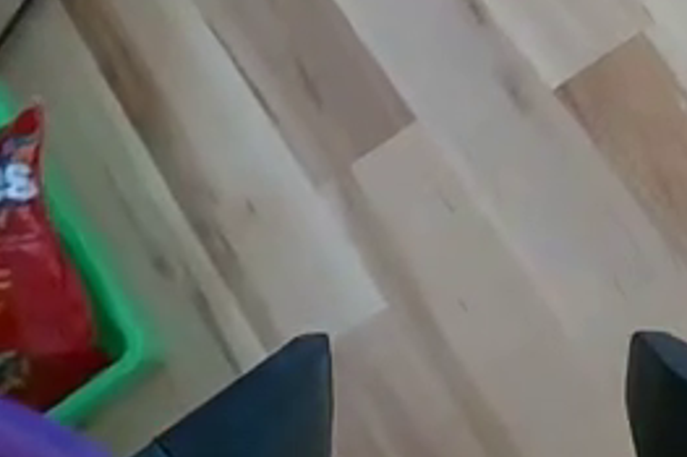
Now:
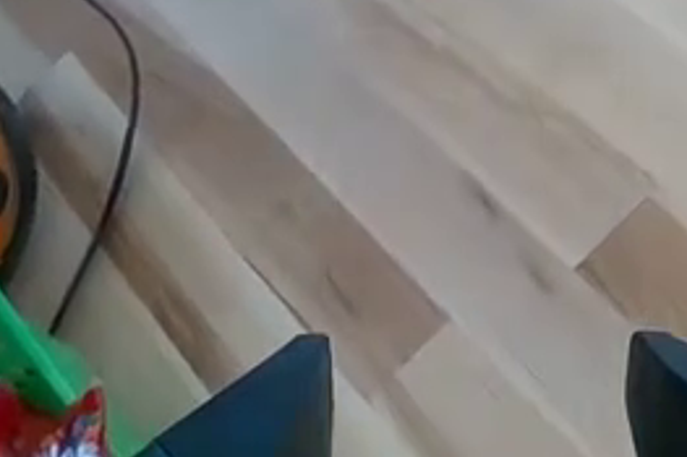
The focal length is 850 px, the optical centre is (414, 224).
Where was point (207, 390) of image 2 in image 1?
[148, 152]
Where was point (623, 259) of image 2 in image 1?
[603, 89]
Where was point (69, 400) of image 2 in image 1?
[1, 122]
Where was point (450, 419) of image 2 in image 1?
[400, 219]
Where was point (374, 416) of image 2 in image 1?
[321, 203]
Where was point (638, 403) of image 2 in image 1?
on the gripper
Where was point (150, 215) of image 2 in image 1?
out of view
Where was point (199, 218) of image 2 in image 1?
out of view
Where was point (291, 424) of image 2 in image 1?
on the gripper
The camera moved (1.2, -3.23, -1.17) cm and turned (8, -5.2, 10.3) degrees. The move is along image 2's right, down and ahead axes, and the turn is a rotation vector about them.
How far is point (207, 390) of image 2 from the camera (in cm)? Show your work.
Match in image 1: (148, 152)
Lens distortion: small
Corrected for the turn = (148, 152) rotated by (-8, 5.2, -10.3) degrees = (232, 311)
Disparity in y = 311 - 390 = -79 px
Pixels from centre = 311 - 224 = 87 px
Depth = (focal length * move down - pixels from centre * move ahead) / disparity = (850 * (-3.23) - 87 * (-1.17)) / (-79) = (-2745.5 - (-101.79)) / (-79) = -2643.71 / (-79) = 33.5 cm
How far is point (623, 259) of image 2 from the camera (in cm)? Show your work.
Match in image 1: (603, 89)
Lens distortion: small
Corrected for the turn = (603, 89) rotated by (-8, 5.2, -10.3) degrees = (665, 168)
Disparity in y = 168 - 259 = -91 px
Pixels from centre = 168 - 224 = -56 px
Depth = (focal length * move down - pixels from centre * move ahead) / disparity = (850 * (-3.23) - (-56) * (-1.17)) / (-91) = (-2745.5 - 65.52) / (-91) = -2811.02 / (-91) = 30.9 cm
